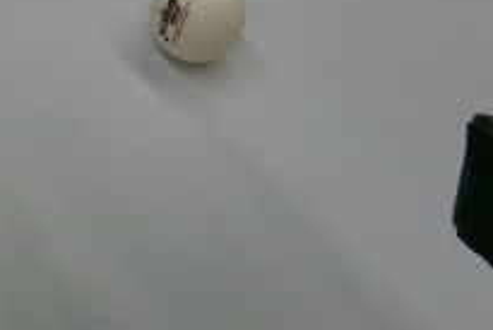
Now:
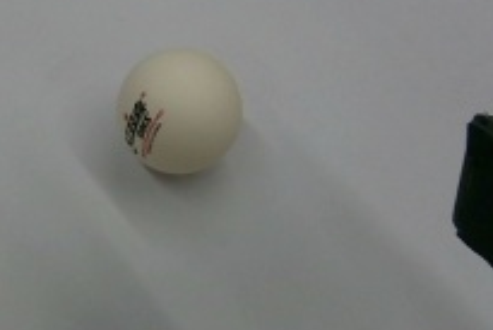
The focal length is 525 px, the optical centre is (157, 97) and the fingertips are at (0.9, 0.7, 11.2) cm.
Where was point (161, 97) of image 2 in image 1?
out of view
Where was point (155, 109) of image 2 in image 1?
[184, 0]
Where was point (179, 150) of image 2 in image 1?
[200, 39]
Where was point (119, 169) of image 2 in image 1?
[146, 61]
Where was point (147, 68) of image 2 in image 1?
out of view
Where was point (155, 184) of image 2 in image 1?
[177, 73]
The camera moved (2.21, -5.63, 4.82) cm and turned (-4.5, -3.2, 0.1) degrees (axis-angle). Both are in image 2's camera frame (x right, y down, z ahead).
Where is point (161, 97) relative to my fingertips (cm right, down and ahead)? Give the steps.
Match in image 1: out of view, so can't triangulate
Depth ≈ 15.1 cm
Right of the camera = (x - centre x) * depth / focal length = (161 - 157) * 15.1 / 525 = 0.1 cm
Down from the camera = (y - centre y) * depth / focal length = (97 - 97) * 15.1 / 525 = 0.0 cm
From the fingertips = (right, down, depth) - fingertips = (0.1, 0.0, 15.1) - (0.9, 0.7, 11.2) = (-0.8, -0.7, 3.9) cm
Between the fingers? no
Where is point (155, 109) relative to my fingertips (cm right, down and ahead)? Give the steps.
Match in image 1: (184, 0)
Lens distortion: small
Without the rotation = (184, 0) rotated by (4.5, 3.2, -0.1) degrees = (214, -44)
Shift in y = -44 - 109 = -153 px
Pixels from centre = -44 - 97 = -141 px
Depth = (focal length * move down - pixels from centre * move ahead) / shift = (525 * (-5.63) - (-141) * 4.82) / (-153) = (-2955.75 - (-679.62)) / (-153) = -2276.13 / (-153) = 14.9 cm
Right of the camera = (x - centre x) * depth / focal length = (155 - 157) * 14.9 / 525 = -0.1 cm
Down from the camera = (y - centre y) * depth / focal length = (109 - 97) * 14.9 / 525 = 0.3 cm
From the fingertips = (right, down, depth) - fingertips = (-0.1, 0.3, 14.9) - (0.9, 0.7, 11.2) = (-1.0, -0.4, 3.7) cm
Between the fingers? no
